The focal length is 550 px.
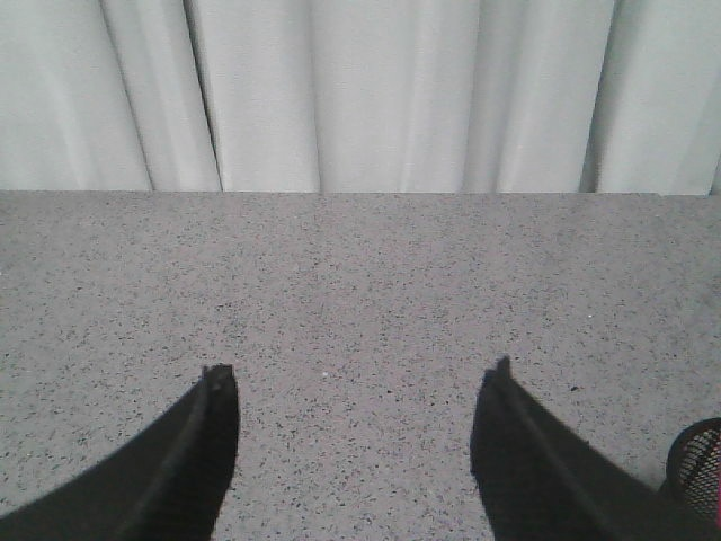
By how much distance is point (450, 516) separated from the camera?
325 millimetres

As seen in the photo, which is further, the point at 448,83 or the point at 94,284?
the point at 448,83

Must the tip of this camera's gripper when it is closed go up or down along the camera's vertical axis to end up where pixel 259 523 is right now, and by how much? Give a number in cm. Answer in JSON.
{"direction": "down", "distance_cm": 12.3}

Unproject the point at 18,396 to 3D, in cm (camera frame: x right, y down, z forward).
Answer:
(-23.3, 10.1, 38.2)

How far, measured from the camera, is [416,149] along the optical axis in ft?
1.91

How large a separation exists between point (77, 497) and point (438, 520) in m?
0.30

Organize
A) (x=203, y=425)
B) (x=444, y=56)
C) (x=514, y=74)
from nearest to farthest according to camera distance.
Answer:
(x=203, y=425), (x=444, y=56), (x=514, y=74)

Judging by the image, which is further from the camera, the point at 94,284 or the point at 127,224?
the point at 127,224

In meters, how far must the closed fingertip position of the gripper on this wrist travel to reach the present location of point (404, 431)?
0.27

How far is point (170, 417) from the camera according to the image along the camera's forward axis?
89 millimetres

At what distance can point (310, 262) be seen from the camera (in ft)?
1.67

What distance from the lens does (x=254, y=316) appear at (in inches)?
17.73

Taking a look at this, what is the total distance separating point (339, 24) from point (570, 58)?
0.23 m

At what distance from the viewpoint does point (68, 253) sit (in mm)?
506

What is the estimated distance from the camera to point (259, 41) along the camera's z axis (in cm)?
50.5

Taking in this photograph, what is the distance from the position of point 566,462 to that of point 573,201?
577mm

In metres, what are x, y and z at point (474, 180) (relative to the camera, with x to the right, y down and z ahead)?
(0.128, -0.076, 0.629)

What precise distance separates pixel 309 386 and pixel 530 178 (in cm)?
35.8

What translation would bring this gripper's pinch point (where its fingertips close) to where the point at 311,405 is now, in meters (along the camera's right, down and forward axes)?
(-0.034, 0.075, 0.268)

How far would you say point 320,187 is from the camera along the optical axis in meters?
0.61

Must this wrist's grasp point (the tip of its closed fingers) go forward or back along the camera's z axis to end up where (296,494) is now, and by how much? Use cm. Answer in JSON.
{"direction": "forward", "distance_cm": 21.6}

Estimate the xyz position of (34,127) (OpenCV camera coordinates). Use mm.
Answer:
(-323, -119, 554)

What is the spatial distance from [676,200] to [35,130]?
68.0 cm

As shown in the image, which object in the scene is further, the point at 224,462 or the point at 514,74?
the point at 514,74

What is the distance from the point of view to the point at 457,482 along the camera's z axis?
1.123 ft

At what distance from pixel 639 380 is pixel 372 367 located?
7.76 inches

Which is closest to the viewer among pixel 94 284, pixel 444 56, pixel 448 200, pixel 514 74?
pixel 94 284
